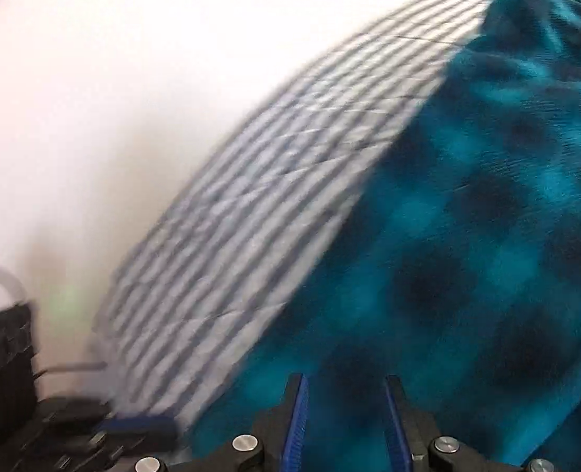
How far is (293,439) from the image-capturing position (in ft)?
0.26

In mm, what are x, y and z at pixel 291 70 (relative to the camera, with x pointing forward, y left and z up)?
(424, 7, 237)

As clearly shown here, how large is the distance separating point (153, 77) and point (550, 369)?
44.7cm

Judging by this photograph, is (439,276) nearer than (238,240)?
Yes

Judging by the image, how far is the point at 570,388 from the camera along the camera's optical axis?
0.305 ft

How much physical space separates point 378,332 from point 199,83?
36.2cm

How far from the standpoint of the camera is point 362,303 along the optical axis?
0.603ft

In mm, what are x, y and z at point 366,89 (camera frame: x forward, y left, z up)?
(351, -82, 177)

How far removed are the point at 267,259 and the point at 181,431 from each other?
0.17 metres

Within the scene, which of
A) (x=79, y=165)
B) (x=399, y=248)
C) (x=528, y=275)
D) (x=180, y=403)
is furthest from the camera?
(x=79, y=165)

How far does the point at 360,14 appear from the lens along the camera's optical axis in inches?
16.56

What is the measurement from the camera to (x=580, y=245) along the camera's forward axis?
119 mm

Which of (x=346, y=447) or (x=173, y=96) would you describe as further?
(x=173, y=96)

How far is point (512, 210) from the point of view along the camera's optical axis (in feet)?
0.51

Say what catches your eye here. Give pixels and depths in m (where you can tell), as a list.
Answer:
- white wall (72, 90)
- grey-and-white striped quilt (272, 184): 0.341 m

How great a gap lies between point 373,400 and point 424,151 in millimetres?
170

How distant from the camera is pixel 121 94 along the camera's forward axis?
325 millimetres

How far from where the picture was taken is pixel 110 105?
324mm
